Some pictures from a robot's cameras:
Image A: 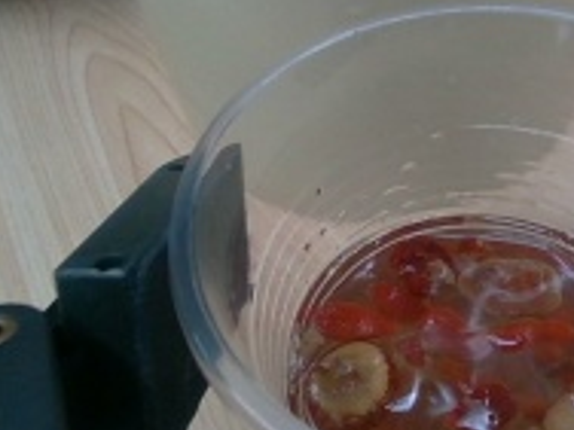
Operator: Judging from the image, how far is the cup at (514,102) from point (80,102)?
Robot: 7.2 inches
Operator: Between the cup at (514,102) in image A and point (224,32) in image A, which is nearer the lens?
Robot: the cup at (514,102) in image A
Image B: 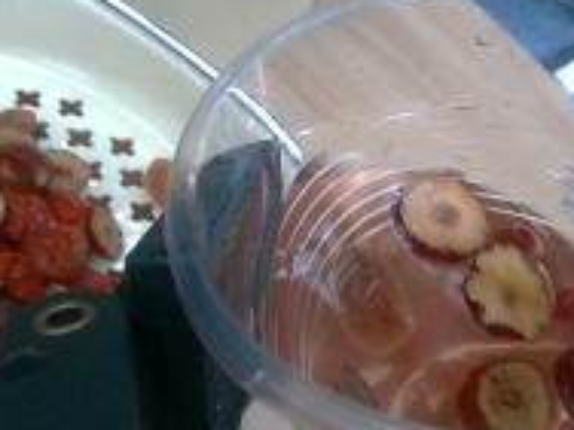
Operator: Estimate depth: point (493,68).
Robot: 4.8 inches
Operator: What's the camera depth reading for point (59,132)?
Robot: 7.7 inches
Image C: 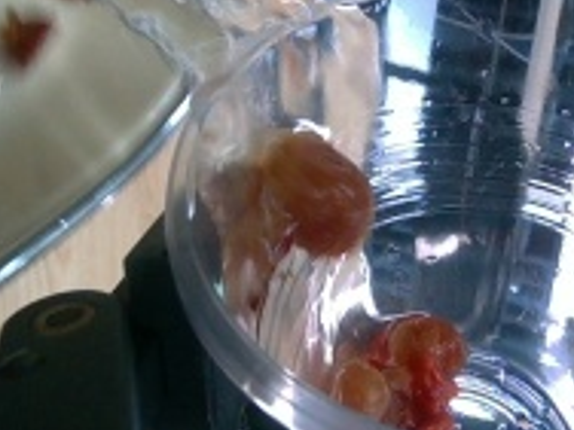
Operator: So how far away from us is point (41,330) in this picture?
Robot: 2.8 inches
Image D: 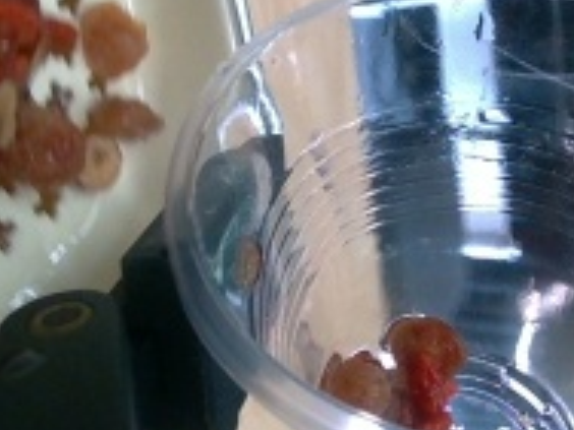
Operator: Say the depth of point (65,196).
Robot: 6.0 inches
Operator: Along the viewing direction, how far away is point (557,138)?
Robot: 5.1 inches
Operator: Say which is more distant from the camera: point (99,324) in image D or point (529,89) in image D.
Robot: point (529,89) in image D
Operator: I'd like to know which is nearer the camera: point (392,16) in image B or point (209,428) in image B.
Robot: point (209,428) in image B
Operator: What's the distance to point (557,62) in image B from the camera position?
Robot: 4.6 inches
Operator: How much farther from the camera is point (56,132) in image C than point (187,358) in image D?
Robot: 2.0 inches
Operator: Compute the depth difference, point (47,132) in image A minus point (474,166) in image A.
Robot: 4.7 inches
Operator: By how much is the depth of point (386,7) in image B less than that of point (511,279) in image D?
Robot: 1.5 inches
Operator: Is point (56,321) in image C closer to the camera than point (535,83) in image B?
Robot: yes
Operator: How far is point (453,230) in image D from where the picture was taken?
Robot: 6.0 inches
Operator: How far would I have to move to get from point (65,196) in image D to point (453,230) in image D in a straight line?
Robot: 3.4 inches
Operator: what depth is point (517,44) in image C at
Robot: 4.7 inches
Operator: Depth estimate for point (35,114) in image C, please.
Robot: 5.2 inches
